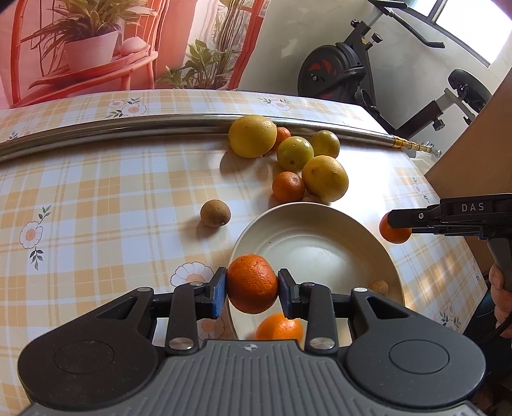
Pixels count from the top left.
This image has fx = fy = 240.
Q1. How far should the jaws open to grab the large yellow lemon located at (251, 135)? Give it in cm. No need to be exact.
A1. 6 cm

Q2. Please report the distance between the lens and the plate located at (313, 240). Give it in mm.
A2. 251 mm

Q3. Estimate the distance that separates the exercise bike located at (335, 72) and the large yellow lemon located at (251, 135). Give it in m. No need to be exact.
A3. 1.10 m

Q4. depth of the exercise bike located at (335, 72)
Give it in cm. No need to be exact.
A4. 103 cm

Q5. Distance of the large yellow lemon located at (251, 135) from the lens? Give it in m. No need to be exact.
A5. 0.27 m

